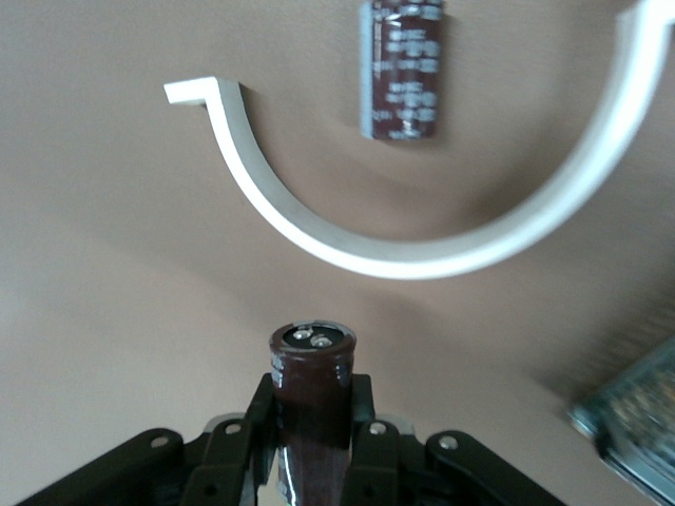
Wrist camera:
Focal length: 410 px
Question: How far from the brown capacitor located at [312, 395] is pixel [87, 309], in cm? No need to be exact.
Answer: 21 cm.

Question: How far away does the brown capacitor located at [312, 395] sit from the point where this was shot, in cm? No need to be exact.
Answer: 13 cm.

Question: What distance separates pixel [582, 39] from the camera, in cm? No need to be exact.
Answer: 15 cm.

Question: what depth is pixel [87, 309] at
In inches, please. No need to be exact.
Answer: 11 in.

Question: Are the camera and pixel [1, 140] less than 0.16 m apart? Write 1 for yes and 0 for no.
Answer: 0

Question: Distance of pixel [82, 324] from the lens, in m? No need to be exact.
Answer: 0.28 m.

